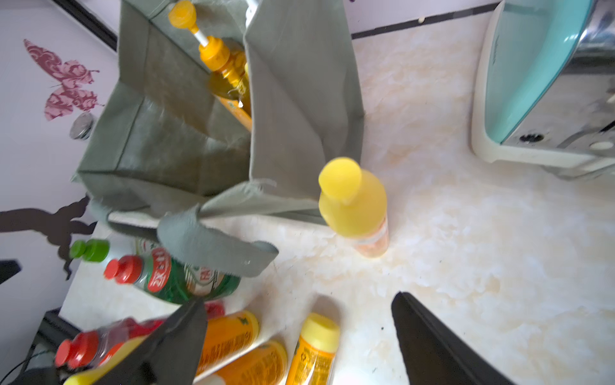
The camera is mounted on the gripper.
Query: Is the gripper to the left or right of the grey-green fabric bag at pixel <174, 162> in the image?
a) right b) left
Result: a
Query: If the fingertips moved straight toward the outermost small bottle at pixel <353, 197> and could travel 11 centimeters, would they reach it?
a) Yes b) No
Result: a
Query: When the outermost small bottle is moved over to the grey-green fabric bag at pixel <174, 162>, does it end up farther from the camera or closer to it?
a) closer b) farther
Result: b
